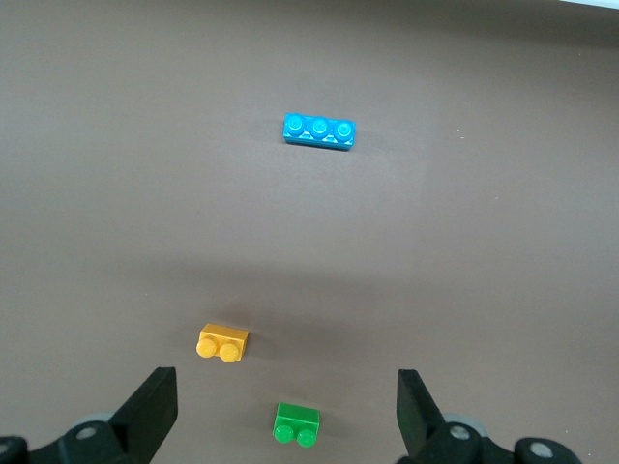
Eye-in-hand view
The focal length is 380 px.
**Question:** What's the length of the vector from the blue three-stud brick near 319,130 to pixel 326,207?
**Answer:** 4 inches

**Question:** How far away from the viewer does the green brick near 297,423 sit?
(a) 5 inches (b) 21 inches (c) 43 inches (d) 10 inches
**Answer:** (b) 21 inches

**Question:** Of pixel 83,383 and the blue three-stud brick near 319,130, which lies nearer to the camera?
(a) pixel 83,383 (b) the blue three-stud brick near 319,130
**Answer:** (b) the blue three-stud brick near 319,130

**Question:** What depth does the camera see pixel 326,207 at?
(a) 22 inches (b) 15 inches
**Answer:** (a) 22 inches

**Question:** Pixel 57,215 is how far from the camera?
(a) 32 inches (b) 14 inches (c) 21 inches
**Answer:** (c) 21 inches

